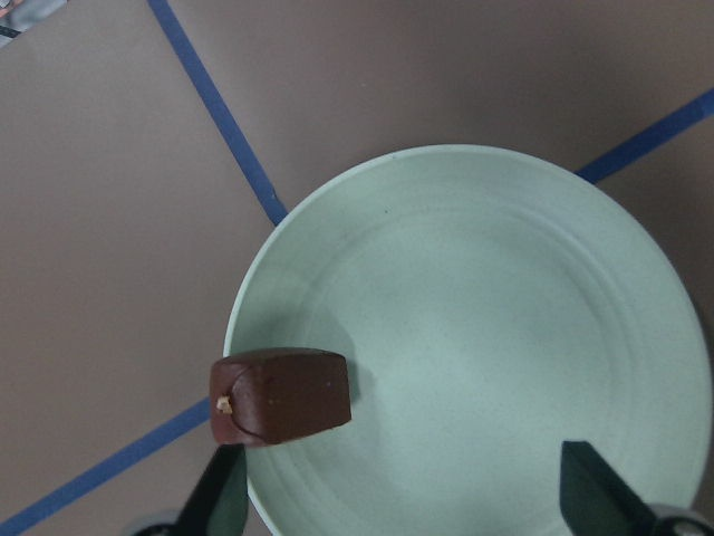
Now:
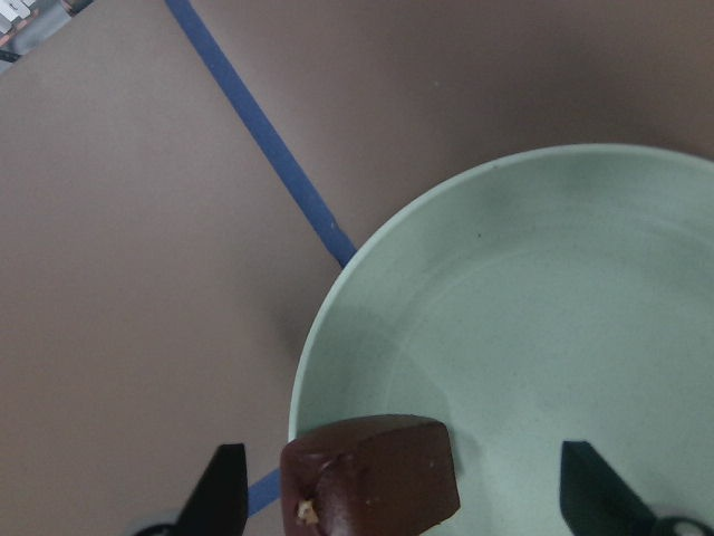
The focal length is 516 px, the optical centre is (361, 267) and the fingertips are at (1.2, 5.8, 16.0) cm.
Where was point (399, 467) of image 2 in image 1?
[299, 381]
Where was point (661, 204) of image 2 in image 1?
[523, 196]
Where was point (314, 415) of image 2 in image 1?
[245, 345]
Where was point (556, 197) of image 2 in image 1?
[445, 185]
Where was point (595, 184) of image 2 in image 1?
[474, 177]
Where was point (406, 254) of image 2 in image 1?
[326, 223]
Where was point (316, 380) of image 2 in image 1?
[248, 319]
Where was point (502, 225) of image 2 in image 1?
[404, 204]
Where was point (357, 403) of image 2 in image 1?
[281, 340]
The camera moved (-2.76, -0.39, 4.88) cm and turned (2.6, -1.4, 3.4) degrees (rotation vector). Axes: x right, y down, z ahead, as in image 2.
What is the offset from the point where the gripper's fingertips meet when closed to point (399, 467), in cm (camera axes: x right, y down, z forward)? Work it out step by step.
In image 1: (299, 381)
Lens distortion: small
Without the rotation = (299, 381) rotated by (-2.6, 1.4, -3.4) degrees = (319, 409)
Parallax in x = 319 − 399 = -80 px
Pixels from centre = 319 − 361 = -42 px
Depth = (focal length × move right − pixels from centre × move ahead) / parallax = (516 × (-2.76) − (-42) × 4.88) / (-80) = (-1424.16 − (-204.96)) / (-80) = -1219.2 / (-80) = 15.2 cm
Right of the camera = (x − centre x) × depth / focal length = (399 − 361) × 15.2 / 516 = 1.1 cm
Down from the camera = (y − centre y) × depth / focal length = (467 − 267) × 15.2 / 516 = 5.9 cm
Offset = (right, down, depth) − fingertips = (1.1, 5.9, 15.2) − (1.2, 5.8, 16.0) = (-0.1, 0.1, -0.8) cm
Between the fingers? yes
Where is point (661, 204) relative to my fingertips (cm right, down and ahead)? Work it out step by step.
In image 1: (523, 196)
Lens distortion: small
Without the rotation = (523, 196) rotated by (-2.6, 1.4, -3.4) degrees = (532, 209)
Parallax in x = 532 − 661 = -129 px
Pixels from centre = 532 − 361 = 171 px
Depth = (focal length × move right − pixels from centre × move ahead) / parallax = (516 × (-2.76) − 171 × 4.88) / (-129) = (-1424.16 − 834.48) / (-129) = -2258.64 / (-129) = 17.5 cm
Right of the camera = (x − centre x) × depth / focal length = (661 − 361) × 17.5 / 516 = 10.2 cm
Down from the camera = (y − centre y) × depth / focal length = (204 − 267) × 17.5 / 516 = -2.1 cm
Offset = (right, down, depth) − fingertips = (10.2, -2.1, 17.5) − (1.2, 5.8, 16.0) = (9.0, -7.9, 1.5) cm
Between the fingers? no
